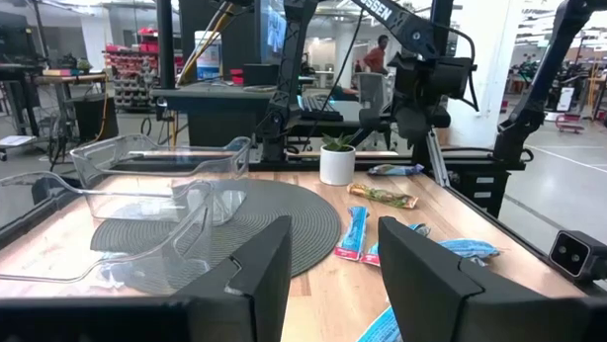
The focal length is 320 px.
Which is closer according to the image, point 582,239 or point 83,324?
point 83,324

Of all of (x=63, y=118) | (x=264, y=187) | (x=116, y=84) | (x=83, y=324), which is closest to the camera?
(x=83, y=324)

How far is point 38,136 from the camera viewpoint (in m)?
2.910

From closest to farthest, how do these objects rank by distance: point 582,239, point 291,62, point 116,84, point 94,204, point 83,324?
point 83,324
point 582,239
point 94,204
point 291,62
point 116,84

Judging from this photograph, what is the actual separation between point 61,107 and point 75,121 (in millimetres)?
147

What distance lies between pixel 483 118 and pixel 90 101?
12.352 ft

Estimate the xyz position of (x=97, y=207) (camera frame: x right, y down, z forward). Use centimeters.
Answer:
(-27.3, 4.8, 42.2)

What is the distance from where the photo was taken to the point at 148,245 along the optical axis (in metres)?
0.359

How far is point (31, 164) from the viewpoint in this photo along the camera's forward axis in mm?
2556

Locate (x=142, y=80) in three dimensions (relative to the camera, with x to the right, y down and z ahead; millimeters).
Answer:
(-1761, -991, 3510)

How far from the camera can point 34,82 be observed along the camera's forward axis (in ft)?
8.748

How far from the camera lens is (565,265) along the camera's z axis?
35.2 cm

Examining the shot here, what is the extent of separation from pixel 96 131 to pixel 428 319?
351.9 cm

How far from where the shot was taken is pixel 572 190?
2.443 meters

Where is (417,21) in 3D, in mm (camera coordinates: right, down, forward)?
(204, -268, 569)

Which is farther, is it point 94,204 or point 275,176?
point 275,176

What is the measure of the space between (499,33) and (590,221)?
6.107ft

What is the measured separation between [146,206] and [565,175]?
11.077 ft

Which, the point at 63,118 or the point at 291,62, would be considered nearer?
the point at 291,62

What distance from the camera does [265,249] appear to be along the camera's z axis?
0.258 feet

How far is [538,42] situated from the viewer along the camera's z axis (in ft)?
11.939

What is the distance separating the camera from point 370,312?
0.926 ft

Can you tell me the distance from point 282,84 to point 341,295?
1.548 feet
